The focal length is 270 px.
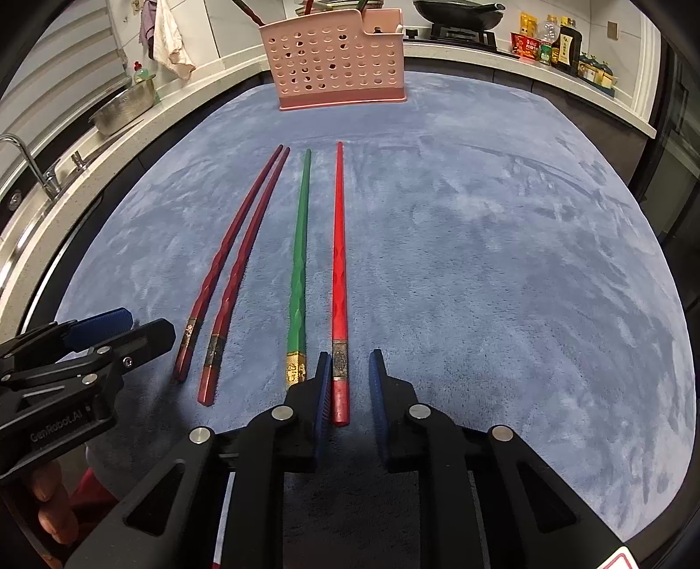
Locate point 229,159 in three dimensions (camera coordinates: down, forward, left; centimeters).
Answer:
(-15.1, 25.6, 13.7)

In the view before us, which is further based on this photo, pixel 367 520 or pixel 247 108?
pixel 247 108

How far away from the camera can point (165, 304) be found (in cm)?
16.0

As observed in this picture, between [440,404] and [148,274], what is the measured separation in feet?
0.756

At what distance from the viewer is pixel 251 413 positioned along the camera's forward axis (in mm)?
117

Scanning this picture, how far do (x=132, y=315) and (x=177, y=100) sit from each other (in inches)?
21.62

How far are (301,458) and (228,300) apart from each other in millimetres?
112

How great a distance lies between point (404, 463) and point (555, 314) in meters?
0.120

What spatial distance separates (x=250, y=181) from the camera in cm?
22.1

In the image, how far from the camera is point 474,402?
10.7cm

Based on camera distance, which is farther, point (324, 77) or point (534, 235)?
point (324, 77)

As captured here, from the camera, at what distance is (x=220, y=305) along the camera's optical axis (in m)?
0.154

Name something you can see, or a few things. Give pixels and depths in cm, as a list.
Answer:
- green chopstick (300, 262): 15.8 cm
- blue-grey mat (502, 262): 14.4 cm
- pink perforated holder (337, 65): 25.6 cm
- red chopstick (339, 262): 15.4 cm

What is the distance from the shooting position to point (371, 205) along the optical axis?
18.2 centimetres

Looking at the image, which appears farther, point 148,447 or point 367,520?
point 148,447

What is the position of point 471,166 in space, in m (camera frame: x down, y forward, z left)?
(-0.109, 0.198, -0.103)

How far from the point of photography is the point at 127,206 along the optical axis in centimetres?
26.2

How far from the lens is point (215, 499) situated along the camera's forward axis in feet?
0.168
